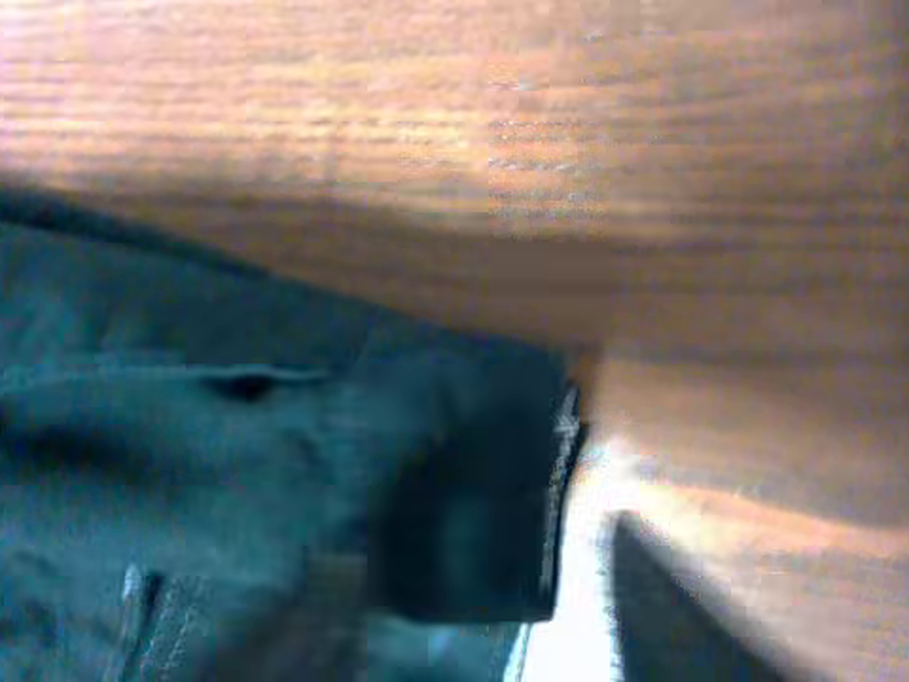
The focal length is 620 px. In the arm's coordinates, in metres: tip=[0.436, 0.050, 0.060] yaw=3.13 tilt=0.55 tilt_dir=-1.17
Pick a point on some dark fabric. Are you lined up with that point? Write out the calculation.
Dark fabric: at (171, 419)
Going straight down, the gripper lands at: (540, 498)
Error right in the image: about -0.098 m
Error up in the image: about 0.018 m
Image right, in the arm's axes = (cos(yaw), sin(yaw)) = (cos(3.13), sin(3.13)) = (-1.000, 0.012)
Image up, in the arm's axes = (-sin(yaw), cos(yaw)) = (-0.012, -1.000)
Move = error right * image right + error up * image up = -0.098 * (-1.000, 0.012) + 0.018 * (-0.012, -1.000) = (0.098, -0.019) m
Target = tip + move = (0.436, 0.050) + (0.098, -0.019) = (0.534, 0.031) m
Distance to move = sqrt(0.098^2 + (-0.019)^2) = 0.100 m
Lined up (within 0.02 m)? 0.100 >= 0.02, so no
